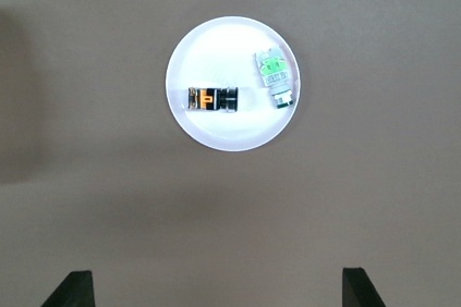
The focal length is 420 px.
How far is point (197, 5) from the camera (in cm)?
58.2
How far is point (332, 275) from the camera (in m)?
0.622
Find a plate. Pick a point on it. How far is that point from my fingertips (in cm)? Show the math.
Where the fingertips would meet: pixel (217, 277), depth ≈ 16.4 cm
Plate: pixel (215, 56), depth ≈ 58.8 cm
Ahead = object depth − fingertip depth = 58.8 − 16.4 = 42.4 cm
Right of the fingertips ≈ -3.1 cm
Down from the fingertips ≈ -15.4 cm
Distance = √(ahead² + right² + down²) = √(42.4² + (-3.1)² + (-15.4)²) = 45.2 cm
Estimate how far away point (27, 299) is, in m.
0.646
